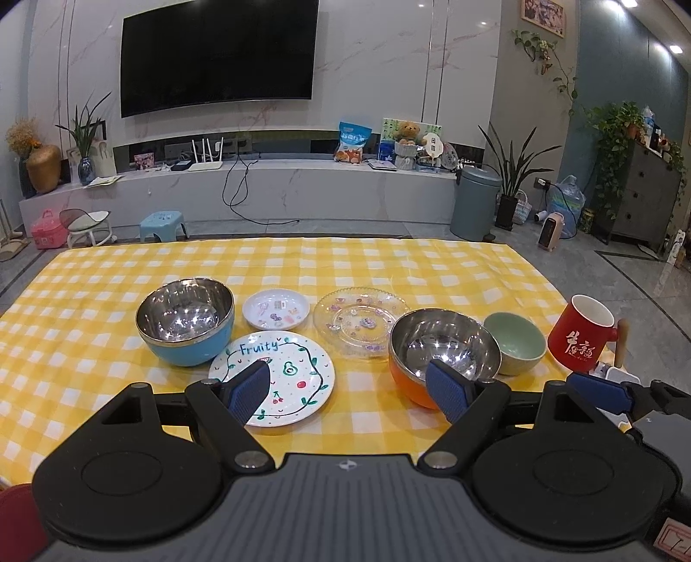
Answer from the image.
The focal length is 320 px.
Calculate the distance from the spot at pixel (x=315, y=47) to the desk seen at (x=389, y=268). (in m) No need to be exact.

About 1.69m

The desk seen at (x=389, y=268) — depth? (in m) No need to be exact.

About 0.62m

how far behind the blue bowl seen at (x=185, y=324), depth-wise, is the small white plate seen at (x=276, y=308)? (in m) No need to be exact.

About 0.10m

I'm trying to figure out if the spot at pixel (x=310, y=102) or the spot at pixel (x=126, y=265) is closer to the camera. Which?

The spot at pixel (x=126, y=265)

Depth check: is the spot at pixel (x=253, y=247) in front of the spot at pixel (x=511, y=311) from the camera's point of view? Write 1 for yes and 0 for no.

0

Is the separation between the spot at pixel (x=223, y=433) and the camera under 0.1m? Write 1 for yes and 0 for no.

1

